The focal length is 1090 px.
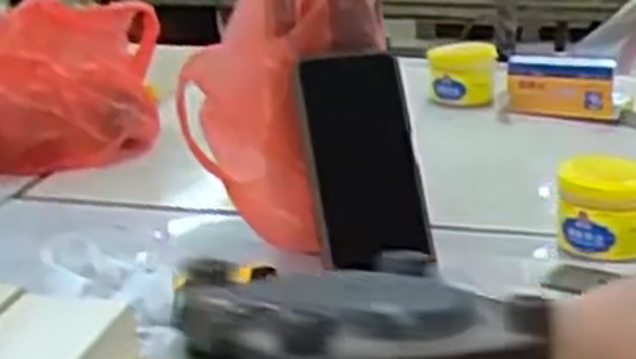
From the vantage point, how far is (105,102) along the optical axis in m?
1.068

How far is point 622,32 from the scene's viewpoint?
207.2 cm

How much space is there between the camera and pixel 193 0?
225.9 centimetres

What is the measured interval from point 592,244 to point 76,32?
60.2cm

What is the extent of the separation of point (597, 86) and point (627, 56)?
902 mm

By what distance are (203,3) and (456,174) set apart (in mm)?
1171

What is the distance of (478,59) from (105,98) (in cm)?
44.4

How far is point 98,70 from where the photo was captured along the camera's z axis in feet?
3.576

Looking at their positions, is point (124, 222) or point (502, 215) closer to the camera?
point (124, 222)

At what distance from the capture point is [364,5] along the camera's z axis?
30.76 inches

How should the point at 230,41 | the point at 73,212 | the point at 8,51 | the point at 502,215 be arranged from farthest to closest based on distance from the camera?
1. the point at 502,215
2. the point at 8,51
3. the point at 73,212
4. the point at 230,41

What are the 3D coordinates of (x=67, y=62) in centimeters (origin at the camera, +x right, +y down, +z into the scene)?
(-24.4, -11.4, 107.2)

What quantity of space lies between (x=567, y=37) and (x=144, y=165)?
1.228 m

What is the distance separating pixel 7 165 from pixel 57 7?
186mm

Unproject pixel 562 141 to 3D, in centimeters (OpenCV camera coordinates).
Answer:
(26.8, -4.2, 118.1)

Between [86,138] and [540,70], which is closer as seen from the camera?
[86,138]

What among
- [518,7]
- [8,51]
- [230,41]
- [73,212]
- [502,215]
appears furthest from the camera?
[518,7]

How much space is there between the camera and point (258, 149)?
0.778m

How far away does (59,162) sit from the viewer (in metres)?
1.064

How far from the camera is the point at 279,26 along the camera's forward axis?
78.4 centimetres

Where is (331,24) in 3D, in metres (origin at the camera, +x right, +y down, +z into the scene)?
(0.010, -0.111, 0.777)

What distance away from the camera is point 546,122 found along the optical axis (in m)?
1.187

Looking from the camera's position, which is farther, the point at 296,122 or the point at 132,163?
the point at 132,163
